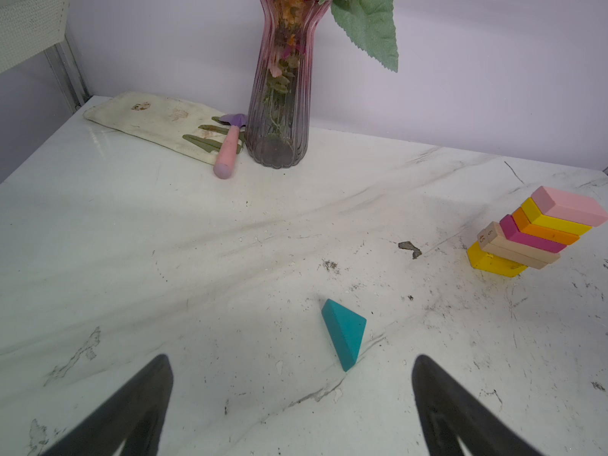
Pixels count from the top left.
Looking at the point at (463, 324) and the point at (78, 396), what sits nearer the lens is the point at (78, 396).
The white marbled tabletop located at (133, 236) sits 28.9 centimeters from the camera.
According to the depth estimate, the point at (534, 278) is 36.6 centimeters from the camera.
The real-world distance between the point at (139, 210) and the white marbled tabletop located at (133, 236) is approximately 3.8 centimeters.
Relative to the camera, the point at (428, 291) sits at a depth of 31.8 centimeters.
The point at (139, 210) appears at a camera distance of 31.3 centimeters.
